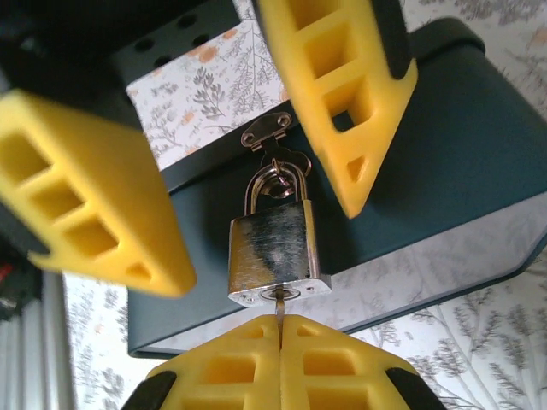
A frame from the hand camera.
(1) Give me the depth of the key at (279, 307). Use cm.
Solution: 9.5 cm
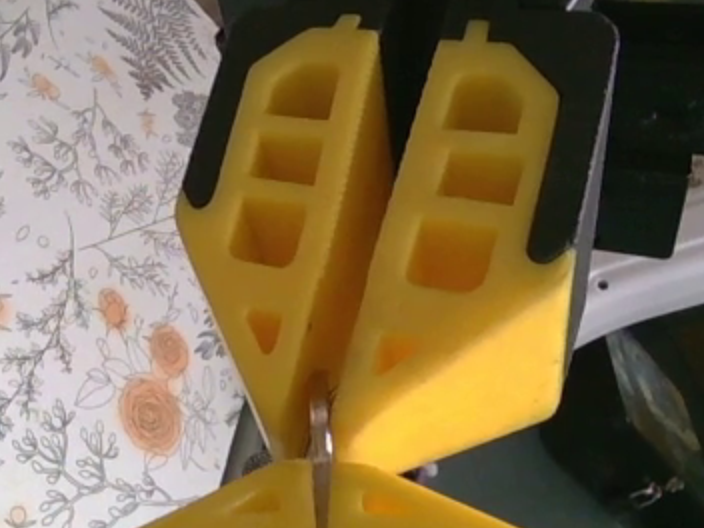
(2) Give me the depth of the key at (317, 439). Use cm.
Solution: 9.9 cm
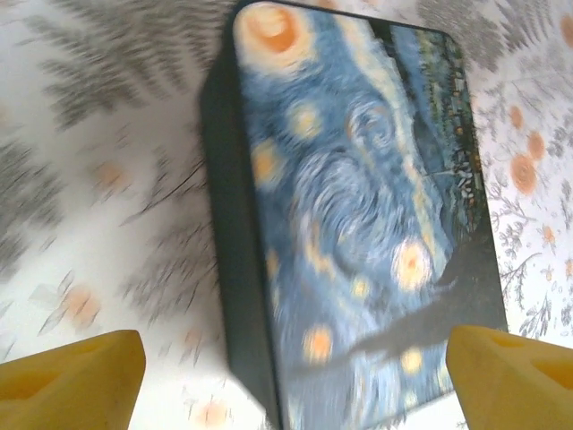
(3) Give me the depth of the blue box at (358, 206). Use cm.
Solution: 14.3 cm
